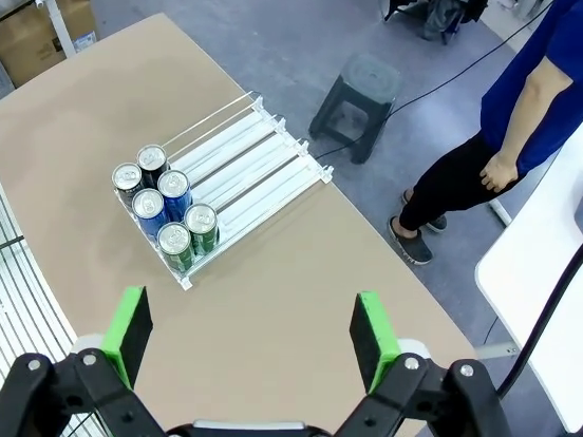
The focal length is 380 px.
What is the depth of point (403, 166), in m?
1.868
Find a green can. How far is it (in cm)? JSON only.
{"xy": [201, 215], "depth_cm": 59.4}
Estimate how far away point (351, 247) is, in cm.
73.1
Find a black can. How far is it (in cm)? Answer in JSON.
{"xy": [152, 159], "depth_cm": 64.7}
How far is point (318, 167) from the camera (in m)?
0.794
